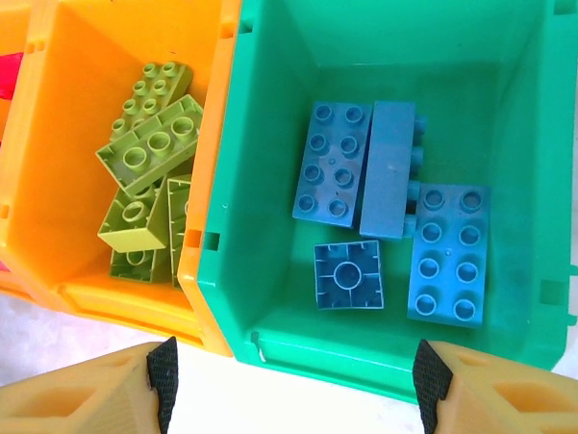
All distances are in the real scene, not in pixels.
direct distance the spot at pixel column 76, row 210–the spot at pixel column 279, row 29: 153 millimeters
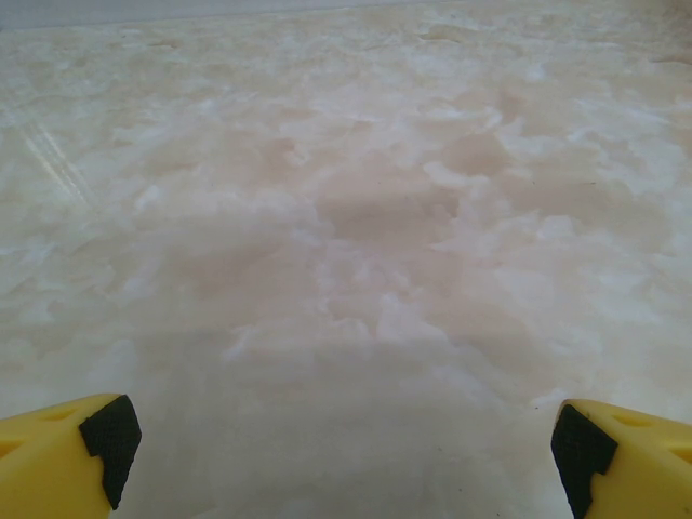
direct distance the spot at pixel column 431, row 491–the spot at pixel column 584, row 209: 152 millimeters
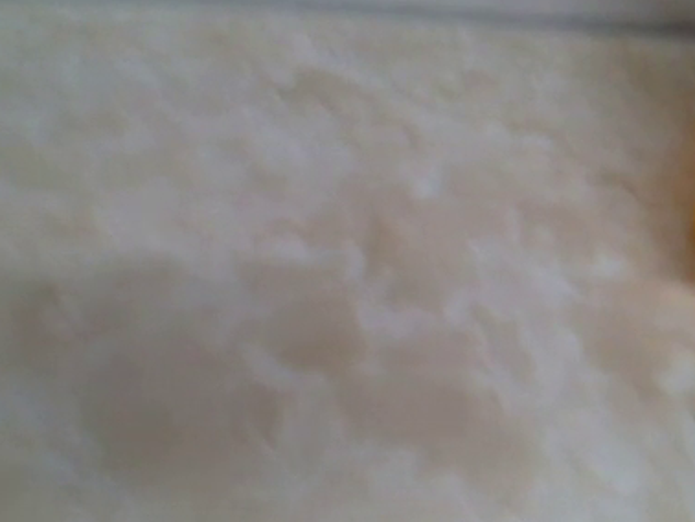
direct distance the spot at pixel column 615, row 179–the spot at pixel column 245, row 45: 201 millimeters
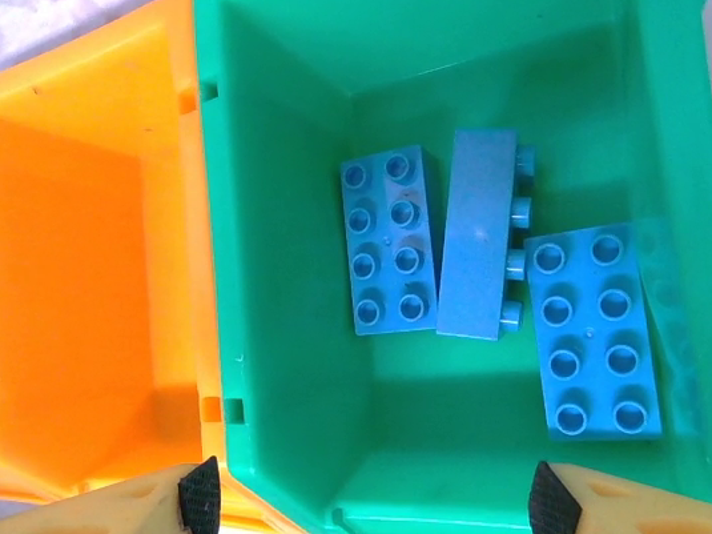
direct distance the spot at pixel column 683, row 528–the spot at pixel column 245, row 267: 112 millimeters
